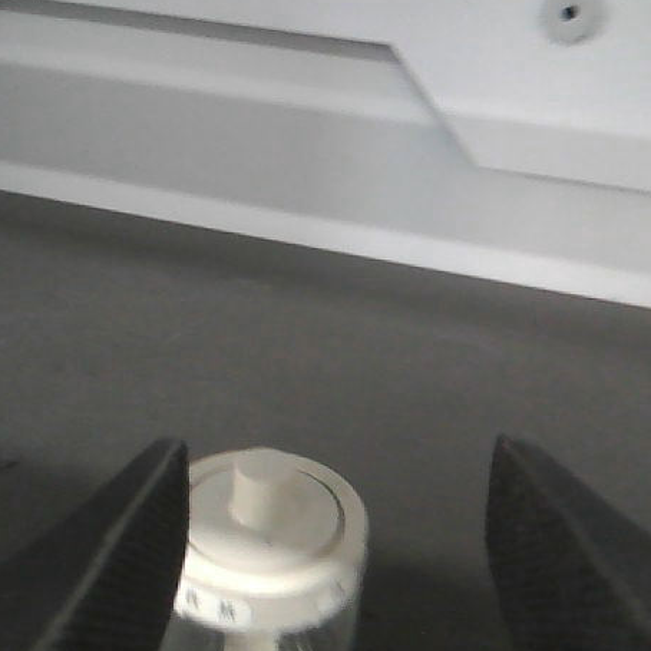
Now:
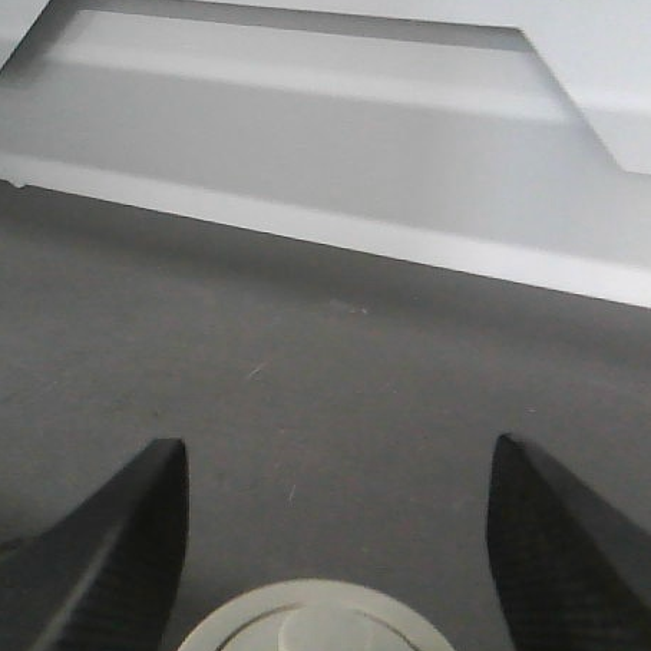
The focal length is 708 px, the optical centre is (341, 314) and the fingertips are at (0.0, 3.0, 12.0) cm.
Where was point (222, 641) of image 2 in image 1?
[194, 484]
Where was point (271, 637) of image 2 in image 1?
[228, 477]
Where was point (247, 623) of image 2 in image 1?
[210, 473]
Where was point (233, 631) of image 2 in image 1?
[200, 478]
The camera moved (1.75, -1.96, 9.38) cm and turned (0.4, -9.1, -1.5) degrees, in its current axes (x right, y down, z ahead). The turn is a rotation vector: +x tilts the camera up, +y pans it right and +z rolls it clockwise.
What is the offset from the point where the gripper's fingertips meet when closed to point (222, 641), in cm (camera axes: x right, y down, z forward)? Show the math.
In image 1: (194, 484)
Lens distortion: small
Without the rotation = (194, 484) rotated by (-0.4, 9.1, 1.5) degrees = (304, 483)
Disparity in y = 483 - 641 = -158 px
Pixels from centre = 483 - 314 = 169 px
Depth = (focal length × move down - pixels from centre × move ahead) / disparity = (708 × (-1.96) - 169 × 9.38) / (-158) = (-1387.68 - 1585.22) / (-158) = -2972.9 / (-158) = 18.8 cm
Right of the camera = (x - centre x) × depth / focal length = (222 - 341) × 18.8 / 708 = -3.2 cm
Down from the camera = (y - centre y) × depth / focal length = (641 - 314) × 18.8 / 708 = 8.7 cm
From the fingertips = (right, down, depth) - fingertips = (-3.2, 8.7, 18.8) - (0.0, 3.0, 12.0) = (-3.2, 5.7, 6.8) cm
Between the fingers? no
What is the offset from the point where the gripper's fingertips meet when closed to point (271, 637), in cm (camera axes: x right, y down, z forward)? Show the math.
In image 1: (228, 477)
Lens distortion: small
Without the rotation = (228, 477) rotated by (-0.4, 9.1, 1.5) degrees = (337, 479)
Disparity in y = 479 - 637 = -158 px
Pixels from centre = 479 - 314 = 165 px
Depth = (focal length × move down - pixels from centre × move ahead) / disparity = (708 × (-1.96) - 165 × 9.38) / (-158) = (-1387.68 - 1547.7) / (-158) = -2935.38 / (-158) = 18.6 cm
Right of the camera = (x - centre x) × depth / focal length = (271 - 341) × 18.6 / 708 = -1.8 cm
Down from the camera = (y - centre y) × depth / focal length = (637 - 314) × 18.6 / 708 = 8.5 cm
From the fingertips = (right, down, depth) - fingertips = (-1.8, 8.5, 18.6) - (0.0, 3.0, 12.0) = (-1.8, 5.5, 6.6) cm
Between the fingers? no
